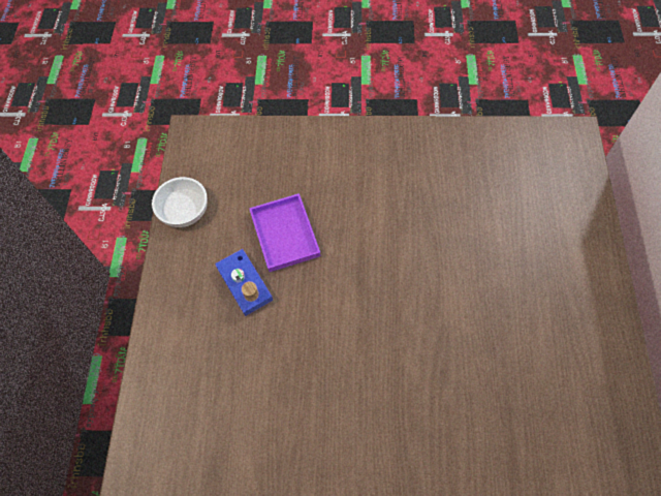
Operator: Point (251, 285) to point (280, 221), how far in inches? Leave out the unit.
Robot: 4.6
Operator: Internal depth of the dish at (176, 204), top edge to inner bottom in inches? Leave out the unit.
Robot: 0.7
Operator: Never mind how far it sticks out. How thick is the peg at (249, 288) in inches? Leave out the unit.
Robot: 0.7
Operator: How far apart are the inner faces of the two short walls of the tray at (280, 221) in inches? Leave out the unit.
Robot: 3.6
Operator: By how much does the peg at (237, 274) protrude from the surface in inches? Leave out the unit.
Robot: 0.3
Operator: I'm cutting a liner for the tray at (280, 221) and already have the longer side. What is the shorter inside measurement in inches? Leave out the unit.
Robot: 2.6
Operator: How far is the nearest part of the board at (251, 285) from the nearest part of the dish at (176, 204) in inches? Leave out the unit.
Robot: 2.8
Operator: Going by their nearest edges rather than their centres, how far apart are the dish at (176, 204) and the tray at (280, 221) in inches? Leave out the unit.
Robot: 2.3
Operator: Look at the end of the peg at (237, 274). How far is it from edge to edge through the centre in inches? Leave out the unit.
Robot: 0.6
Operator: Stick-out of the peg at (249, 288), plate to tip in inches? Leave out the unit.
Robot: 0.8
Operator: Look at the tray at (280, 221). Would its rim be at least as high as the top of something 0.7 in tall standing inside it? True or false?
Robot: false
